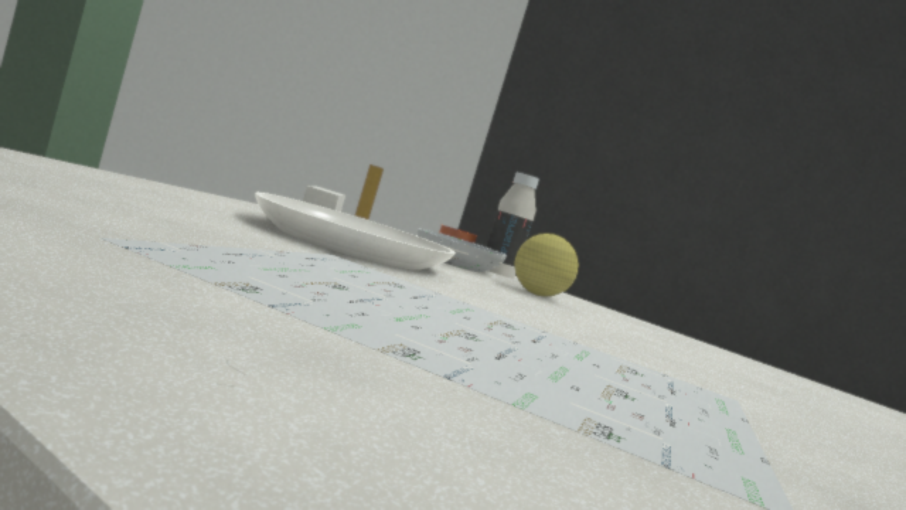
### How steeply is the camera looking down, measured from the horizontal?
4°

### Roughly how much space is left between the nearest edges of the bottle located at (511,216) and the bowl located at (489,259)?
0.5 inches

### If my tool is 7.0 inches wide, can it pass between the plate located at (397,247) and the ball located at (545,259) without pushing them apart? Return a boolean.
false

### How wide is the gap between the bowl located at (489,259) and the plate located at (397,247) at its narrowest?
2.0 inches

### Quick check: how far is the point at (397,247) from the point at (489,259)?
8.9 inches

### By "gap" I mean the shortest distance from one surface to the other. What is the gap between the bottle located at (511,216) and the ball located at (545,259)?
3.7 inches

